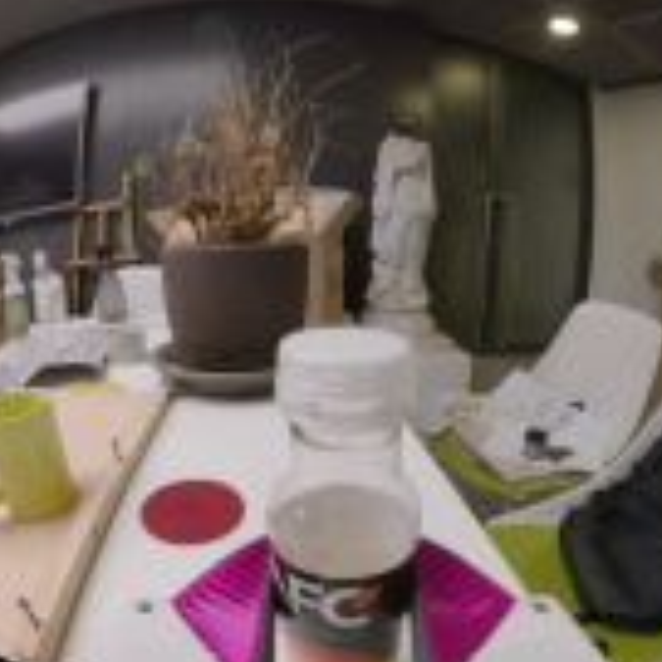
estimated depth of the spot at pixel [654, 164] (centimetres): 268
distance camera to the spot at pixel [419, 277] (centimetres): 243
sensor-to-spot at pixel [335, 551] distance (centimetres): 10
